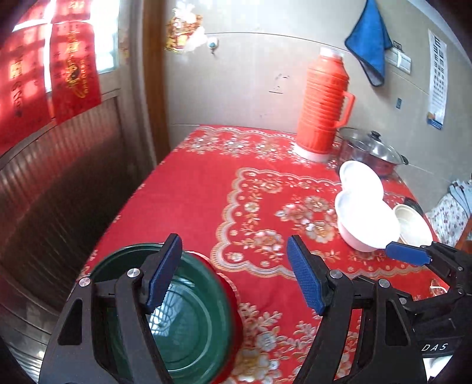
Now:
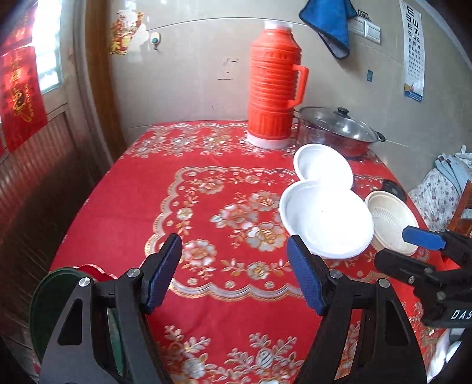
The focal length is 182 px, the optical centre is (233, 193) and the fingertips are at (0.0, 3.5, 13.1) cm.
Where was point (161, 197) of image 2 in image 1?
[226, 190]
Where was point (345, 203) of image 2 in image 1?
[379, 211]
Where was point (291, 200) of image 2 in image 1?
[341, 205]
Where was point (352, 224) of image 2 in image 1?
[384, 228]
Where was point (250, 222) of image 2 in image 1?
[307, 219]
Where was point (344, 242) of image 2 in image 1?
[377, 241]
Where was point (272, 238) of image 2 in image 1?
[324, 233]
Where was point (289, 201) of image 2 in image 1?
[340, 205]
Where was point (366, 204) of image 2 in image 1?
[394, 214]
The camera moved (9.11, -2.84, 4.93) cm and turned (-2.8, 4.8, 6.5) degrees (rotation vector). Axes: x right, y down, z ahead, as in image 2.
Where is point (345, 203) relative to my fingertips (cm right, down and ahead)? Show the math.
In image 1: (379, 211)
Lens distortion: too large to triangulate
Depth ≈ 27.2 cm
Right of the camera ≈ 19.3 cm
Down from the camera ≈ 1.7 cm
From the fingertips = (right, down, depth) − fingertips = (19.3, 1.7, 27.2) − (0.0, 3.5, 13.1) = (19.3, -1.8, 14.1) cm
Is that point where the fingertips would close? no
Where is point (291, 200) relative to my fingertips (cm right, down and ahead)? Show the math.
In image 1: (341, 205)
Lens distortion: too large to triangulate
Depth ≈ 27.5 cm
Right of the camera ≈ 9.0 cm
Down from the camera ≈ 1.0 cm
From the fingertips = (right, down, depth) − fingertips = (9.0, 1.0, 27.5) − (0.0, 3.5, 13.1) = (9.0, -2.5, 14.4) cm
Is that point where the fingertips would close? no
